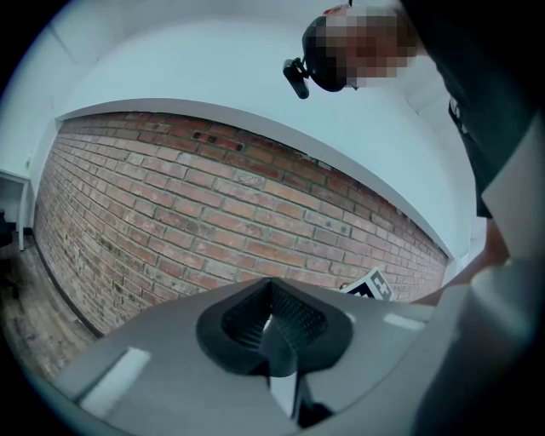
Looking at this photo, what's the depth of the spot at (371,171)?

approximately 40.6 centimetres

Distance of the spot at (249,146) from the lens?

approximately 46.5 centimetres

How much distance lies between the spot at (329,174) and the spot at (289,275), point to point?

approximately 45.3 centimetres

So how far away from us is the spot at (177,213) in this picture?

approximately 40.2 centimetres

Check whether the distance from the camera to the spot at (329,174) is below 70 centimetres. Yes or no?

yes

